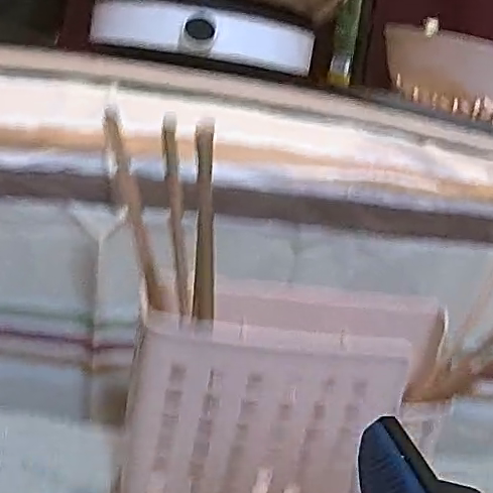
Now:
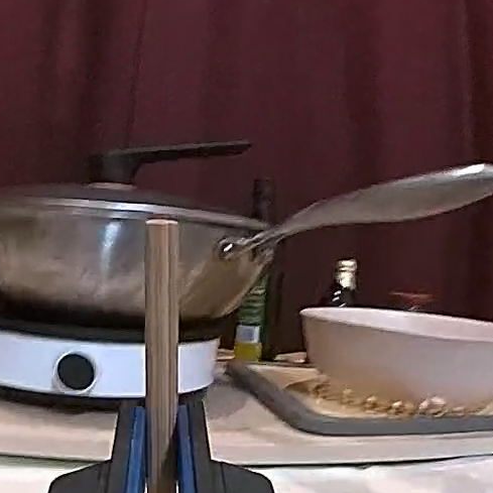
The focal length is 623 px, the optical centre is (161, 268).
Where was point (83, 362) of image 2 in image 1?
[206, 25]
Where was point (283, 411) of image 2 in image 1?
[361, 96]
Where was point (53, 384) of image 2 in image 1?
[180, 41]
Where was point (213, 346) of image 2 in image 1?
[309, 39]
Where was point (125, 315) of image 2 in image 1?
out of view
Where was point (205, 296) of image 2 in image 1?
out of view
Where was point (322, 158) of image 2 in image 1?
out of view
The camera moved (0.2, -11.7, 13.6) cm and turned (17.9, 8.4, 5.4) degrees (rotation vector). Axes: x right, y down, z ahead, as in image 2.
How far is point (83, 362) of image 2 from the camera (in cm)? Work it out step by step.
Match in image 1: (206, 25)
Lens distortion: too large to triangulate
Depth by eye ~ 45.3 cm
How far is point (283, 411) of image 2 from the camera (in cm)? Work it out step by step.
Match in image 1: (361, 96)
Lens distortion: too large to triangulate
Depth by eye ~ 51.8 cm
